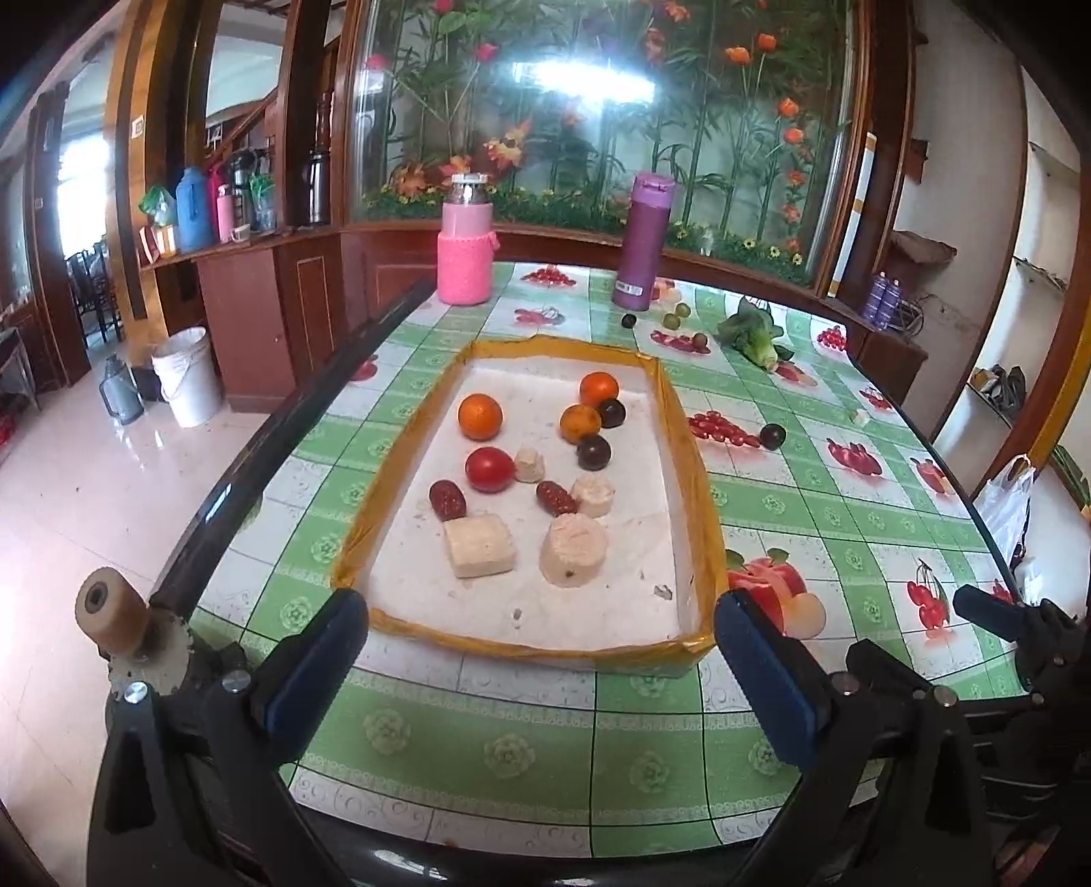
The red tomato at (490,469) has a width of 32 millimeters.
Of the red tomato at (490,469) and the purple bottle at (649,211), the more remote from the camera is the purple bottle.
The white bucket has a depth from the camera of 1265 millimeters.
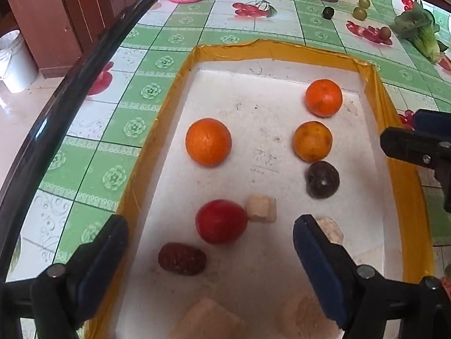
The red date at (177,258) has a depth from the camera of 142 millimeters.
